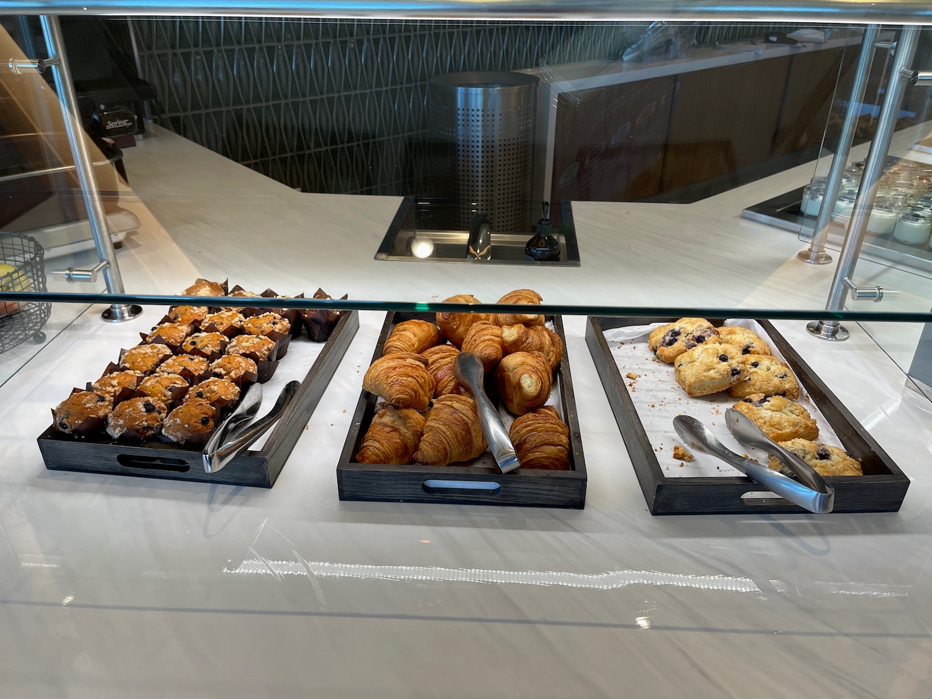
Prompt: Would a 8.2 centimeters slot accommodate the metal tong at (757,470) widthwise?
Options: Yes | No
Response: Yes

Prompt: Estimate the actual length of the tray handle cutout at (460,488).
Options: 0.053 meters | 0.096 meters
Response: 0.096 meters

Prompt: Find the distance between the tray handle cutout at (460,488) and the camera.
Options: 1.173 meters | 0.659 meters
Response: 1.173 meters

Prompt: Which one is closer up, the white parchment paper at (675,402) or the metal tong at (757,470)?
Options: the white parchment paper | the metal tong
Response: the metal tong

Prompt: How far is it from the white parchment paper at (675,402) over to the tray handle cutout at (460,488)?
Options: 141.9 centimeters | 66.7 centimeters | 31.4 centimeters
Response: 31.4 centimeters

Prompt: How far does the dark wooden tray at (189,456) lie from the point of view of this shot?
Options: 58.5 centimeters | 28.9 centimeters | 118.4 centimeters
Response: 118.4 centimeters

